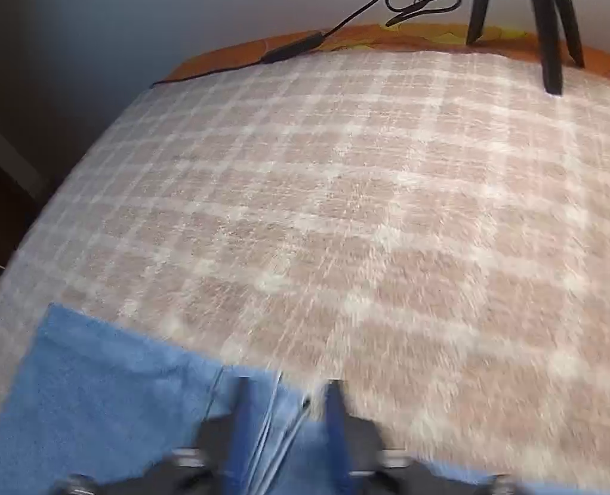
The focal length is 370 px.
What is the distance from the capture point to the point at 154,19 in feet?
1.327

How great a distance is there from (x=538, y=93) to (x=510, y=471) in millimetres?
240

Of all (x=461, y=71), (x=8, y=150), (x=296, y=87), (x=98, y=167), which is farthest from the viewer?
(x=8, y=150)

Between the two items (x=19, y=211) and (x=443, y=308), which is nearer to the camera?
(x=443, y=308)

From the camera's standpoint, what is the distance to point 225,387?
0.144 meters

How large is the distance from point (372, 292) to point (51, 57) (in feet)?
2.511

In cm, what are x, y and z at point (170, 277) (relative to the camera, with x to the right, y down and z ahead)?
(-8.0, 1.7, 20.8)

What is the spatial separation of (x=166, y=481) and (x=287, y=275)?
125mm

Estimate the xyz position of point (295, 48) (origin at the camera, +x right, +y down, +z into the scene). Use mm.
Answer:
(-6, -205, 337)

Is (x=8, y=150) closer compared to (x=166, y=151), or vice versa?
(x=166, y=151)

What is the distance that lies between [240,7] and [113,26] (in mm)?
233

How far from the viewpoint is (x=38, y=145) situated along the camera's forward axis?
0.925 m

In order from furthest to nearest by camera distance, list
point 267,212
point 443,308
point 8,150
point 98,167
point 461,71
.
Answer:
point 8,150 > point 98,167 > point 461,71 > point 267,212 > point 443,308

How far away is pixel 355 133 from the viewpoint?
231mm

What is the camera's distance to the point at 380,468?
73mm

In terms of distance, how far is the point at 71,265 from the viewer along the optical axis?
26.1 centimetres

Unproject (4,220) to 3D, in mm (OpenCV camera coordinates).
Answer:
(-1109, -140, 1031)

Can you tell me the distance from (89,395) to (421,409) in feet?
0.560

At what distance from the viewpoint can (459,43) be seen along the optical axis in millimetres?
271

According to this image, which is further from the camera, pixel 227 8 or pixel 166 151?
pixel 227 8

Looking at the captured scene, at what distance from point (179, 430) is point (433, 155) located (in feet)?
0.639

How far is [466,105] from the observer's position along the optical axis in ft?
0.715

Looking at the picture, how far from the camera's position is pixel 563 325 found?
4.90 inches
